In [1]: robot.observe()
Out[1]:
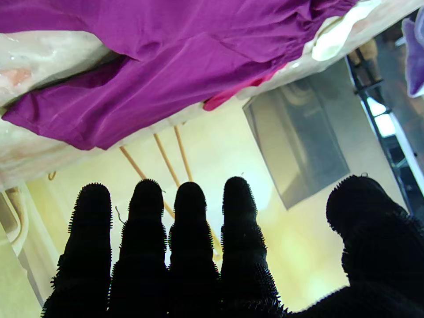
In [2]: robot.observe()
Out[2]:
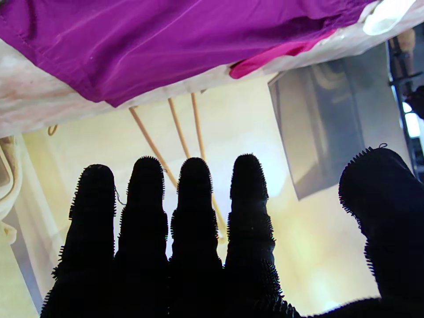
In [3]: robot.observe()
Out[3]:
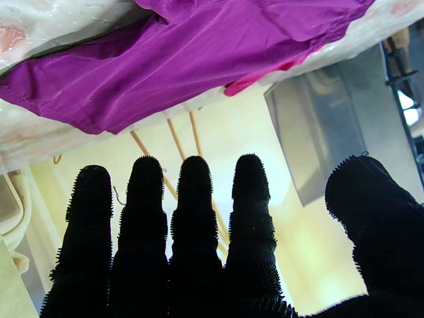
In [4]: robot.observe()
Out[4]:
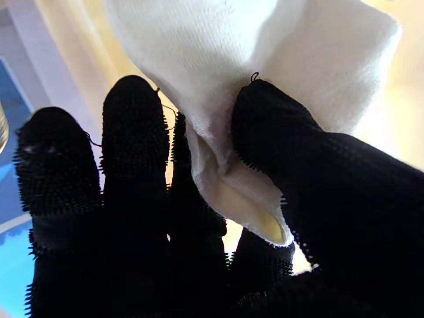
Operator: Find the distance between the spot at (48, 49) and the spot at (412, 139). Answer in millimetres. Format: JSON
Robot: {"result_mm": 893}
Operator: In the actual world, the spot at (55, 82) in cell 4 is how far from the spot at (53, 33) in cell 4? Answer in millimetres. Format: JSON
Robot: {"result_mm": 64}
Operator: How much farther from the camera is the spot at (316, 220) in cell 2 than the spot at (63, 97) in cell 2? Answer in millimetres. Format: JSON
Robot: {"result_mm": 459}
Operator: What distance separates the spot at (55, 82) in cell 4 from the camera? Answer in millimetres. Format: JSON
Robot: {"result_mm": 313}
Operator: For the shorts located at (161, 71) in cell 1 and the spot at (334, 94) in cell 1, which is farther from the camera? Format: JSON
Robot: {"result": "spot at (334, 94) in cell 1"}
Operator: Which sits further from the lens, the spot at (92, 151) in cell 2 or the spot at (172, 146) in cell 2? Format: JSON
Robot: {"result": "spot at (172, 146) in cell 2"}
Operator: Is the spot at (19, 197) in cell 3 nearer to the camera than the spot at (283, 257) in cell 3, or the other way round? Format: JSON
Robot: {"result": "spot at (19, 197) in cell 3"}
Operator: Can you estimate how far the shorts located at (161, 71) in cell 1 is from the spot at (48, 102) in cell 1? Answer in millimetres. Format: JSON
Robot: {"result_mm": 126}
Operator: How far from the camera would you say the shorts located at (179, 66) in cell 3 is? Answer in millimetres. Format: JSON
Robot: {"result_mm": 283}
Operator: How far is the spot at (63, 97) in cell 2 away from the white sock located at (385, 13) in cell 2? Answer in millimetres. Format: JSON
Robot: {"result_mm": 591}
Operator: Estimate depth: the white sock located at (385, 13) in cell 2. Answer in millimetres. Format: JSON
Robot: {"result_mm": 483}
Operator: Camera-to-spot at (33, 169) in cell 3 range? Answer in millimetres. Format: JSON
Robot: {"result_mm": 468}
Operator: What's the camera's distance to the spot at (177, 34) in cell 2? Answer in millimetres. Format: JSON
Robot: {"result_mm": 266}
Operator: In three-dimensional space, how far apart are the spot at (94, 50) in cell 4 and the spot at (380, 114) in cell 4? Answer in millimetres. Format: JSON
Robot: {"result_mm": 675}
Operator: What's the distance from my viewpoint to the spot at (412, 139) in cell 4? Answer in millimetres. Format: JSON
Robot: {"result_mm": 725}
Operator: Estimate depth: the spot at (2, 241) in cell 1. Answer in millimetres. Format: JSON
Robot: {"result_mm": 229}
